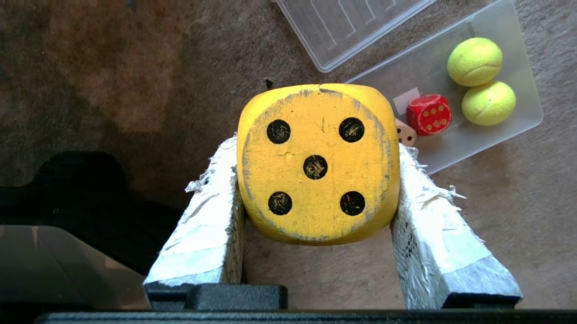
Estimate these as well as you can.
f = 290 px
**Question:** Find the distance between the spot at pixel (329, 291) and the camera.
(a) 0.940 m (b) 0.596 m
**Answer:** (b)

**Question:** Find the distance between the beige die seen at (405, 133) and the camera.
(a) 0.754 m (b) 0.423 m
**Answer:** (b)

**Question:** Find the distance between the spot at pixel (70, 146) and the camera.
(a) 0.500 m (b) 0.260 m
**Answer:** (a)

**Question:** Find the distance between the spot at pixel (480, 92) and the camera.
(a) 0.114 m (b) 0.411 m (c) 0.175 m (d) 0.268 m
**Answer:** (b)

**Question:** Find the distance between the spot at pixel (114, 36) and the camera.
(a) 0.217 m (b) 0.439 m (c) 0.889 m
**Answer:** (b)

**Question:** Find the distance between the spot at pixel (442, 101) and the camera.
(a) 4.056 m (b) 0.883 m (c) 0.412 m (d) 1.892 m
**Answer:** (c)

